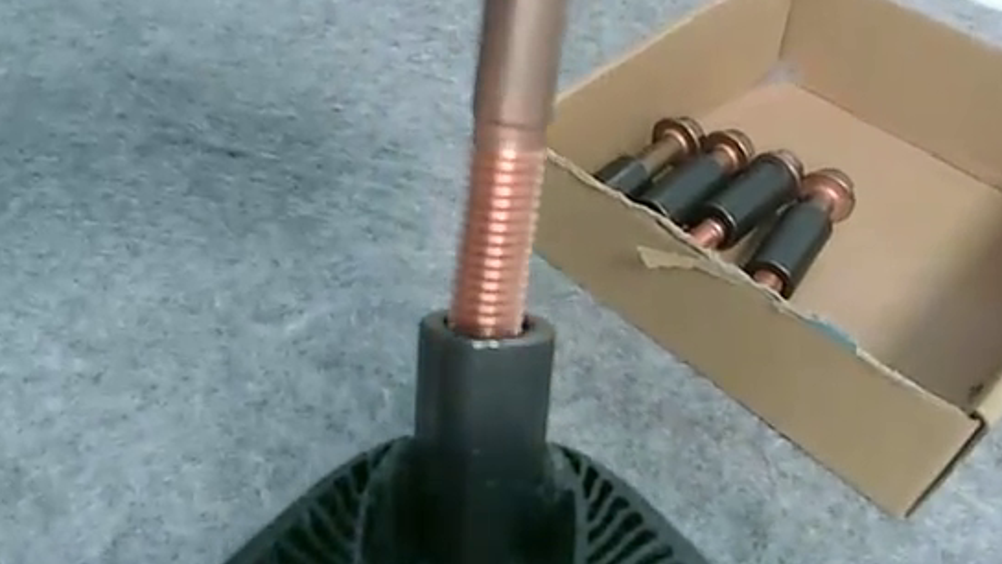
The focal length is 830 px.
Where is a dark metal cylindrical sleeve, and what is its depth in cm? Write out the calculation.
Pixel: (800, 236)
Endpoints: (770, 229), (815, 258)
Size in the image = √((815 − 770)² + (258 − 229)²) = 54 px
Real size ≈ 1.7 cm
Distance = focal length × real size / size in the image = 830 × 1.7 / 54 = 26.1 cm
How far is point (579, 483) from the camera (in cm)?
11.3
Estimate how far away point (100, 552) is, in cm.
21.4
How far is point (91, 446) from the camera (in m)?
0.234
